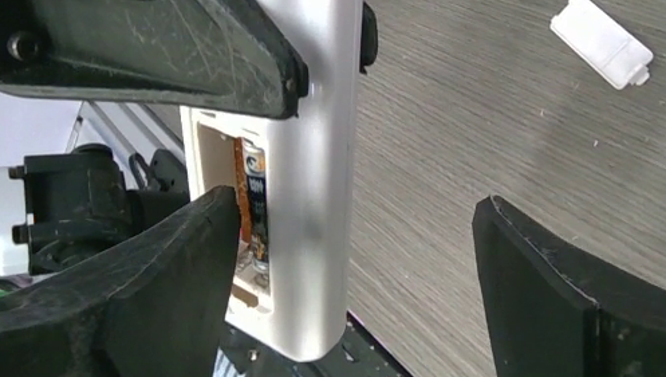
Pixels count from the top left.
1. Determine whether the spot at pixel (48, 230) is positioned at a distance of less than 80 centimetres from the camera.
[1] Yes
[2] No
1
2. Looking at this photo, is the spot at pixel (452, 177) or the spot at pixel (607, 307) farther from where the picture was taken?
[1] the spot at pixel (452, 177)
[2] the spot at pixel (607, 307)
1
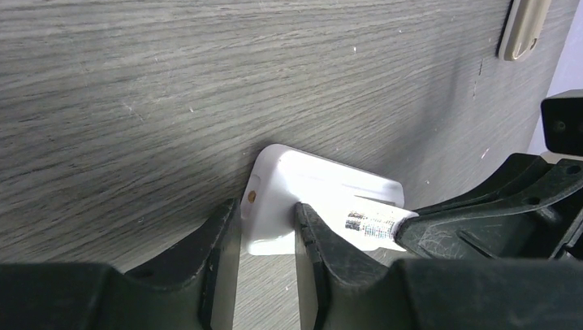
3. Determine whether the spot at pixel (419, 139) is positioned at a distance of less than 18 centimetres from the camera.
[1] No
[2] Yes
1
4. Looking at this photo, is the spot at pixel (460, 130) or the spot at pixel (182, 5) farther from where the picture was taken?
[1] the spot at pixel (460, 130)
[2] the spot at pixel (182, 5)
1
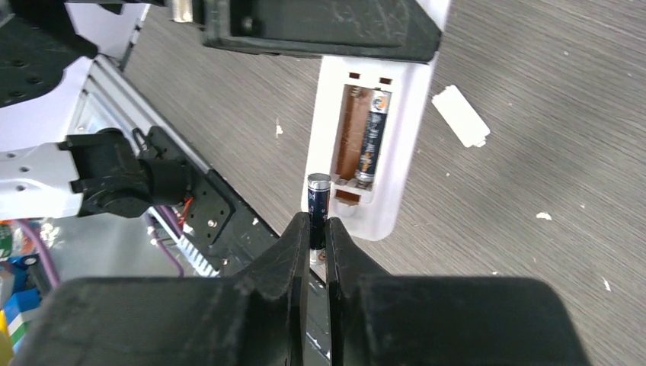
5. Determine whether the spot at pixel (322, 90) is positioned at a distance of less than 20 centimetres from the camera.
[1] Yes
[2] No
1
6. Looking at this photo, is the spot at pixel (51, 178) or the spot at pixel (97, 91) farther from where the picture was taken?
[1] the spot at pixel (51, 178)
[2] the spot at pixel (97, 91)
2
